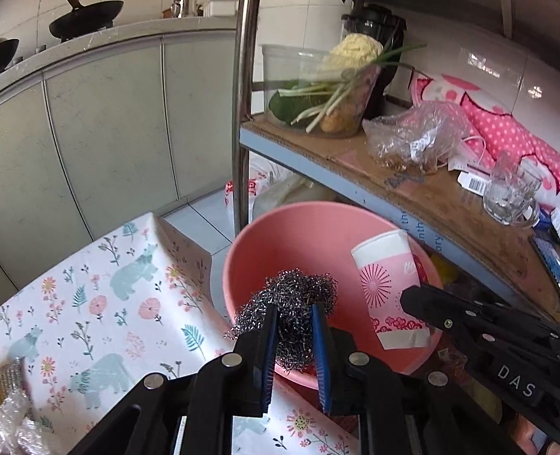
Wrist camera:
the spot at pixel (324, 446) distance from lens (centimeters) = 12.1
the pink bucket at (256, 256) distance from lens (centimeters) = 28.4
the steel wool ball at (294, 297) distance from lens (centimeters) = 13.1
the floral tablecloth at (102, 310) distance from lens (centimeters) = 19.3
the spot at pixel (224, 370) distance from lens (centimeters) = 7.1
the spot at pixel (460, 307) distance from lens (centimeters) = 11.3
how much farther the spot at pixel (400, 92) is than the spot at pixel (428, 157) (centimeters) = 23.4
